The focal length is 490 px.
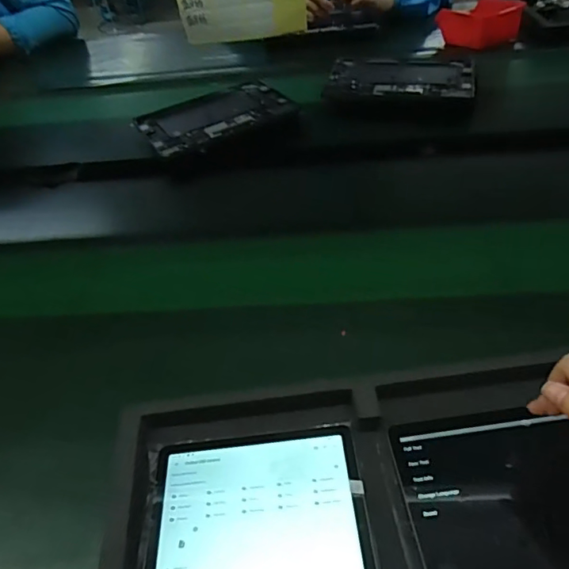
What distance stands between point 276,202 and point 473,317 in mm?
434

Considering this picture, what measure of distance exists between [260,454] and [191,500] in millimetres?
66

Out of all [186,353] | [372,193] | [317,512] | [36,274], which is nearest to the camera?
[317,512]

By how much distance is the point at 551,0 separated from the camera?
1.10 metres

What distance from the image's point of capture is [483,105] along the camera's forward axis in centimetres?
108.6

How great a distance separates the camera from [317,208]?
88.9cm

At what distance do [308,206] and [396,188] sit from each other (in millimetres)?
158

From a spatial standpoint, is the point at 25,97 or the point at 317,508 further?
the point at 25,97

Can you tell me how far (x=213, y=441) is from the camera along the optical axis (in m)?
0.44

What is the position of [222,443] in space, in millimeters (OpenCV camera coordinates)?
(-55, 140, 436)

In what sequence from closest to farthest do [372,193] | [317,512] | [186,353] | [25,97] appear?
1. [317,512]
2. [186,353]
3. [372,193]
4. [25,97]

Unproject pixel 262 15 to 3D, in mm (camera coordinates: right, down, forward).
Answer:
(-15, -191, 350)

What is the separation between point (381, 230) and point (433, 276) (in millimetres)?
124

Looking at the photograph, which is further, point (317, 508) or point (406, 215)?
point (406, 215)

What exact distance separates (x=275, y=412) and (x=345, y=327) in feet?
0.41

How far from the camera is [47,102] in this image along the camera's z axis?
1.23m

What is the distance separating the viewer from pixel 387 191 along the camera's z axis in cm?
87.3

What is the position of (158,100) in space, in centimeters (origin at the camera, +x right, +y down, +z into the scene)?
(-32.4, -47.2, 126.7)

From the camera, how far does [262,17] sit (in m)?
0.35

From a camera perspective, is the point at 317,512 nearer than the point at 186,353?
Yes

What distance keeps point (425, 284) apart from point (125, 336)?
520 millimetres

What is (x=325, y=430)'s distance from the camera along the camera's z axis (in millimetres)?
431

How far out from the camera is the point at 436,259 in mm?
880
